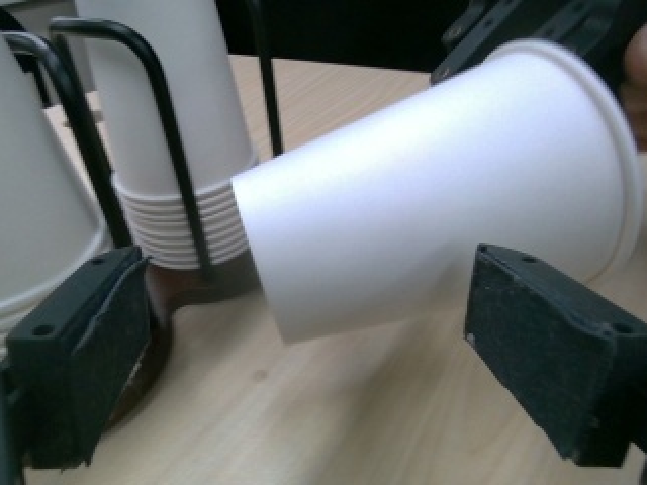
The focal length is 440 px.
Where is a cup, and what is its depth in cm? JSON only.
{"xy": [492, 162], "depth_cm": 10.6}
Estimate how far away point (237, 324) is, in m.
0.211
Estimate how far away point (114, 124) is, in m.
0.193
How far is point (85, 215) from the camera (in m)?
0.161
